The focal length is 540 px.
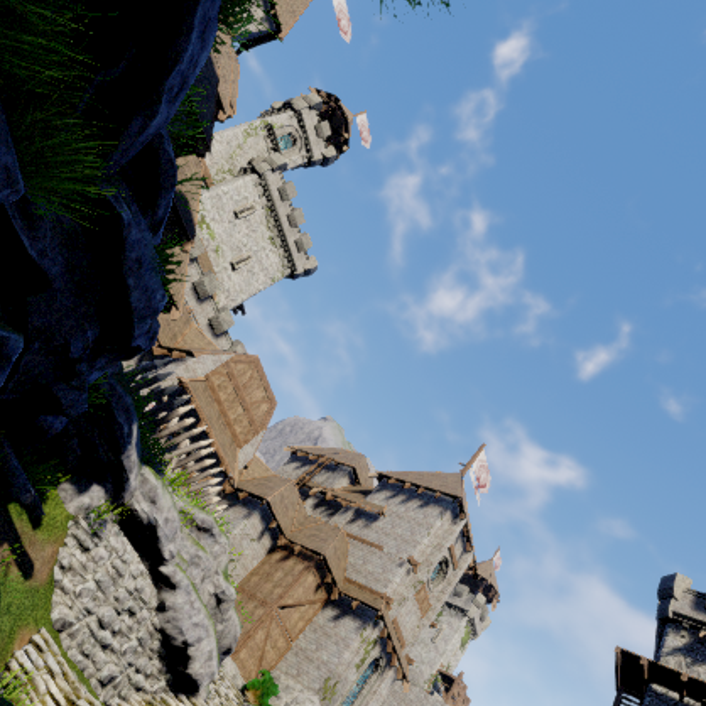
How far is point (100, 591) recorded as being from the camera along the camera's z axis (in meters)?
13.7

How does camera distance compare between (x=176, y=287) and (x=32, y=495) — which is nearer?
(x=32, y=495)

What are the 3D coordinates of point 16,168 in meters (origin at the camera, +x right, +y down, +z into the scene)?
(-2.76, -1.50, 4.82)

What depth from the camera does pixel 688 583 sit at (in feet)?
108

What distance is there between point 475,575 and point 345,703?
13.0 metres

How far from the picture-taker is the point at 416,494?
3542 cm

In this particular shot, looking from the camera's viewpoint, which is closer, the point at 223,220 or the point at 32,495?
the point at 32,495

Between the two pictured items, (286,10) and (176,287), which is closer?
(176,287)

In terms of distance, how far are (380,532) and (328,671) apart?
29.9 feet

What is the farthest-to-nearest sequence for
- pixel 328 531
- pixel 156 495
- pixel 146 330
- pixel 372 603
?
pixel 328 531
pixel 372 603
pixel 156 495
pixel 146 330

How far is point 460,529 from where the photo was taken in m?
33.4

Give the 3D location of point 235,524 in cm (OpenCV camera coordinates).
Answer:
(-615, 916, 2846)

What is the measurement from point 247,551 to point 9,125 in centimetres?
2716

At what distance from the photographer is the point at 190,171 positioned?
22.0 m

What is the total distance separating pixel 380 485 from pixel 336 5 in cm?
3386

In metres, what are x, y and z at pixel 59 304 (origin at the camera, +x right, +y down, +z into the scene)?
(-3.77, -0.59, 7.37)

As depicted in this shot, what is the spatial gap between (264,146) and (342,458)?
32.7 m

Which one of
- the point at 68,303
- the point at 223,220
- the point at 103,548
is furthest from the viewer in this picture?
the point at 223,220

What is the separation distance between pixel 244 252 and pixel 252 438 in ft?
90.0

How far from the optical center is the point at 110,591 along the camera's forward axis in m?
13.9

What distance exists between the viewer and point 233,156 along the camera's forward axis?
174ft

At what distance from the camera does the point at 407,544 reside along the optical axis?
31722mm

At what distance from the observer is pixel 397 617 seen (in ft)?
97.6
